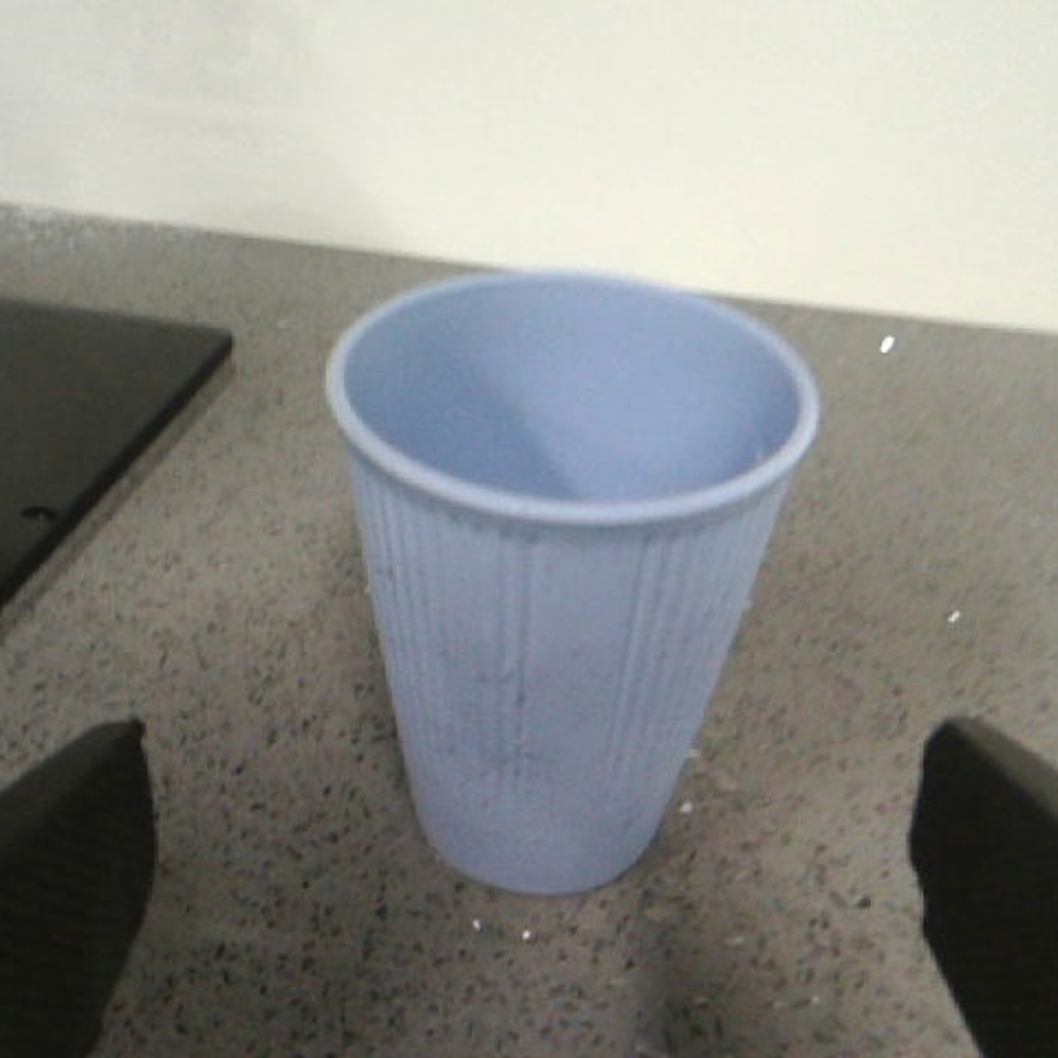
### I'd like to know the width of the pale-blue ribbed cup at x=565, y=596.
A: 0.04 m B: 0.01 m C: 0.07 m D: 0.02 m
C

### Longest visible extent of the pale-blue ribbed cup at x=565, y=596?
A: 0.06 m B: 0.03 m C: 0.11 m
C

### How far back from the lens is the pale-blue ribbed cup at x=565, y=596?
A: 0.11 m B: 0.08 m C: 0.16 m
C

